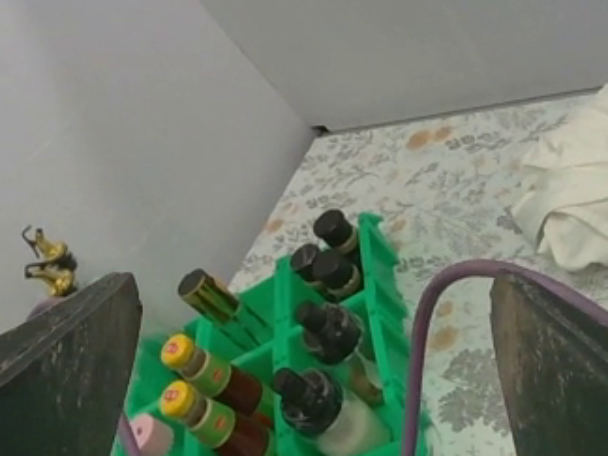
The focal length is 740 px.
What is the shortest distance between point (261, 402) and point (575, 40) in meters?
0.559

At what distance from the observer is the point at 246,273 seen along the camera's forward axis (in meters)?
1.101

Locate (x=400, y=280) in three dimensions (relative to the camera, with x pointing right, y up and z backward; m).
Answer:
(0.115, -0.062, -0.881)

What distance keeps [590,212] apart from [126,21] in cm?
69.3

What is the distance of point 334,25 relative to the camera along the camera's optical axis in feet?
3.421

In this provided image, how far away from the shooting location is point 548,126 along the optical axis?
35.21 inches

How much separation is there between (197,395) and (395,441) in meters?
0.184

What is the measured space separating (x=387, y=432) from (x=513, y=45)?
508 millimetres

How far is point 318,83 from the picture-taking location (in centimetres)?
116.8

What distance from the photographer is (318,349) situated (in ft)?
2.341

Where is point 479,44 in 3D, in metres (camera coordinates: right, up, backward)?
(0.228, 0.239, -0.945)

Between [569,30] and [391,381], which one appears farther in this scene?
[569,30]

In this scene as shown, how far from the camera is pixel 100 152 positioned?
1017 mm

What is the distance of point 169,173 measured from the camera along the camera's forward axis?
1.094 metres

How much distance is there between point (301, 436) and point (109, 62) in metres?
0.609

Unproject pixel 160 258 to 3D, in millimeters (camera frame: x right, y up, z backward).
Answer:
(-208, -43, -1078)

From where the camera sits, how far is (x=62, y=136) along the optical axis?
3.219ft

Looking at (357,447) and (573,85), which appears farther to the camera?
(573,85)

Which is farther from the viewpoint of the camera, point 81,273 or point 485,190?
point 81,273

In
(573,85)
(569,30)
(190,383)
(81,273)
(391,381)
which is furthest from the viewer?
(81,273)

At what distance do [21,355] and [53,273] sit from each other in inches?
29.46

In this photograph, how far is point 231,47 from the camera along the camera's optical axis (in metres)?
1.173

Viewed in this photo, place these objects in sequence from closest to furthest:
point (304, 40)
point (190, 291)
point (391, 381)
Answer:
1. point (391, 381)
2. point (190, 291)
3. point (304, 40)
